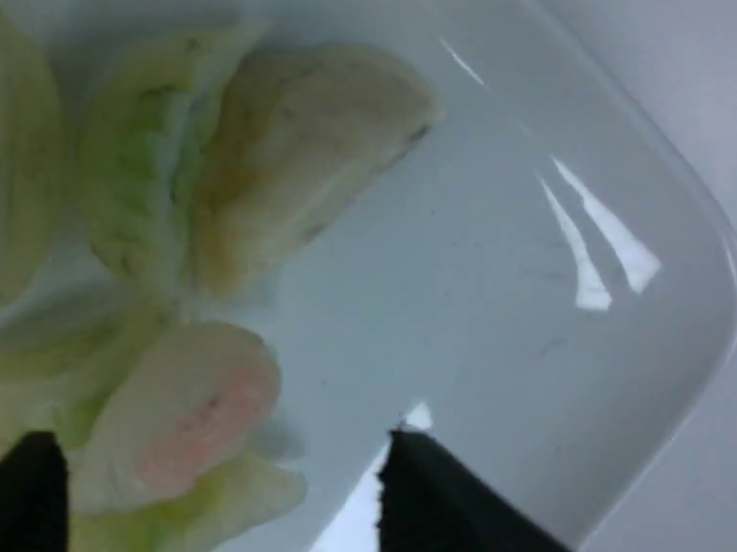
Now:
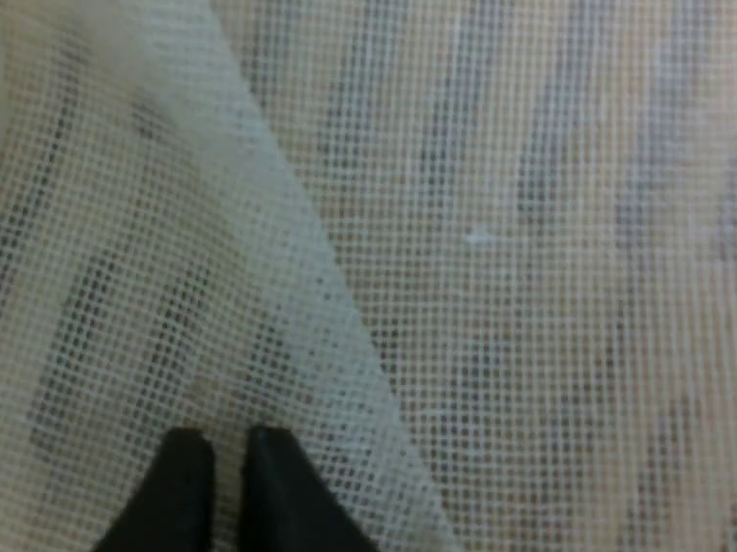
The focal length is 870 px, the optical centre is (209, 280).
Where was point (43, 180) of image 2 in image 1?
out of view
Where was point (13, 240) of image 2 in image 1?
out of view
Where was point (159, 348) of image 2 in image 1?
out of view
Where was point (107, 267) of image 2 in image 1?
out of view
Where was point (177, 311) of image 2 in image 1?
out of view
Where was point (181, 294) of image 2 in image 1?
out of view
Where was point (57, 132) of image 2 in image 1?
out of view
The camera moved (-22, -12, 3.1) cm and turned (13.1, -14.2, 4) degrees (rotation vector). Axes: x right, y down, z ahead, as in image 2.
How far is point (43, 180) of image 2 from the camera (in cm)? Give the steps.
Match in image 1: out of view, so can't triangulate
Depth by eye ≈ 12.4 cm
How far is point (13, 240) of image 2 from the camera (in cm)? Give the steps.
Match in image 1: out of view, so can't triangulate
Depth by eye ≈ 12.4 cm
